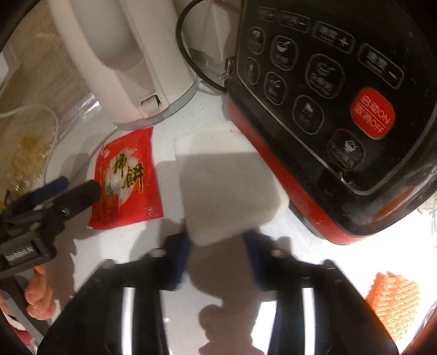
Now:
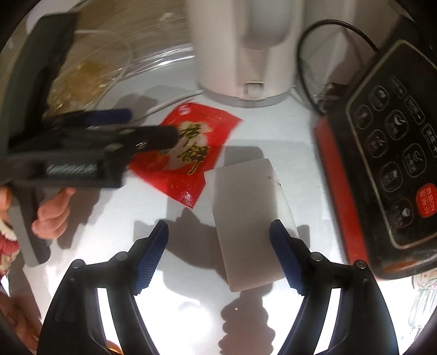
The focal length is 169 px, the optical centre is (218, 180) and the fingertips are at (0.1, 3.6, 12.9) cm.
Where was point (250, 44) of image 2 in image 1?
[122, 65]
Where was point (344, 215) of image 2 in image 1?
[283, 182]
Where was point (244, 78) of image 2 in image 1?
[137, 98]
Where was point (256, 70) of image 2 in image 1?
[143, 85]
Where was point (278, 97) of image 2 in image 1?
[182, 99]
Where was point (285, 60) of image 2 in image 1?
[170, 61]
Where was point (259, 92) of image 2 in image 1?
[157, 103]
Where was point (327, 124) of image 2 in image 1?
[229, 98]
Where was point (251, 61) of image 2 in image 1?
[135, 79]
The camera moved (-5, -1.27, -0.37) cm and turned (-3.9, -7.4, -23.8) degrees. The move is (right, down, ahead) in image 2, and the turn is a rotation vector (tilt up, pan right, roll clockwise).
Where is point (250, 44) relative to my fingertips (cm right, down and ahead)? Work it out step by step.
Same point in image 1: (122, 65)
Lens distortion: too large to triangulate
Depth: about 11.3 cm
Right of the camera: about 2.9 cm
Down from the camera: about -12.2 cm
Offset = (right, down, depth) - fingertips = (2.9, -12.2, 11.3) - (0.1, 3.6, 12.9) = (2.8, -15.8, -1.6) cm
Would the fingertips close on that exact spot? no
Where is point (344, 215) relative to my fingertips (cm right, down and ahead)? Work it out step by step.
Same point in image 1: (283, 182)
Lens distortion: too large to triangulate
Depth: about 11.2 cm
Right of the camera: about 10.8 cm
Down from the camera: about 3.1 cm
Offset = (right, down, depth) - fingertips = (10.8, 3.1, 11.2) - (0.1, 3.6, 12.9) = (10.7, -0.5, -1.7) cm
Would the fingertips close on that exact spot? no
